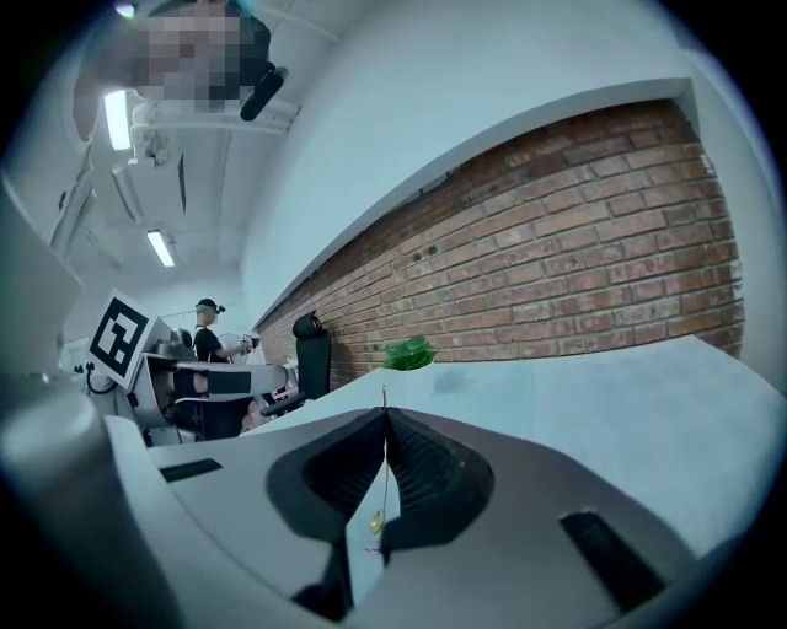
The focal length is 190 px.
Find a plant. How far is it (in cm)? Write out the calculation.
Location: (413, 354)
Endpoints: (384, 363), (431, 347)
Apparent size = √((431 - 384)² + (363 - 347)²) = 50 px
Actual size ≈ 13.8 cm
Depth = focal length · actual size / apparent size = 190 · 13.8 / 50 = 52.4 cm
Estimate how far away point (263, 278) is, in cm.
189.4
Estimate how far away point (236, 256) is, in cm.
335.8
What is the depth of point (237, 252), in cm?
323.0
